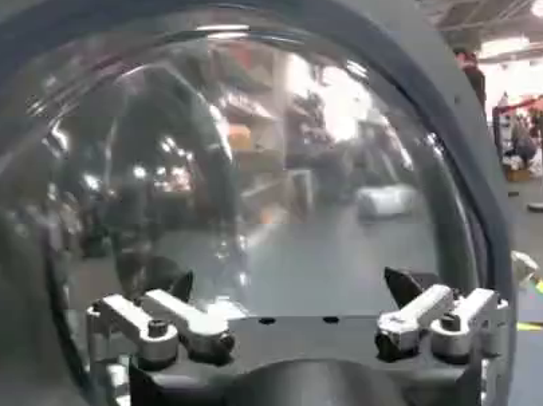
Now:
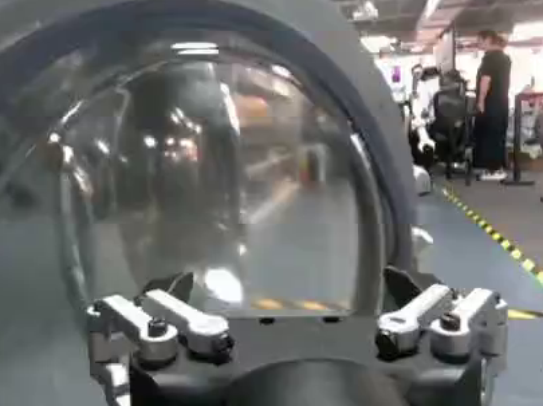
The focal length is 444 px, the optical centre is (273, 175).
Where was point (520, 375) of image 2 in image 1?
[537, 391]
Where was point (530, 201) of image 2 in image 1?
[517, 211]
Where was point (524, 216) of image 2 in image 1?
[515, 227]
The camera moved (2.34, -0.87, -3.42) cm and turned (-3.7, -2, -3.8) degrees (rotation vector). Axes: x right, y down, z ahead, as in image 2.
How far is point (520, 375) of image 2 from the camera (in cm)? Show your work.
Same point in image 1: (537, 391)
Lens distortion: small
With the camera's turn undone = (537, 391) rotated by (3.7, 2, 3.8) degrees = (536, 378)
Shift in x = 536 − 520 = 16 px
Pixels from centre = 536 − 273 = 263 px
Depth = (focal length × move right − pixels from centre × move ahead) ÷ shift = (444 × 2.34 − 263 × (-3.42)) ÷ 16 = (1038.96 − (-899.46)) ÷ 16 = 1938.42 ÷ 16 = 121.2 cm
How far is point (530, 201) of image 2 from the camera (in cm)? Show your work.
Same point in image 1: (517, 211)
Lens distortion: small
With the camera's turn undone = (517, 211) rotated by (3.7, 2, 3.8) degrees = (534, 200)
Shift in x = 534 − 530 = 4 px, too small to triangulate
Estimated depth ≈ 404.9 cm
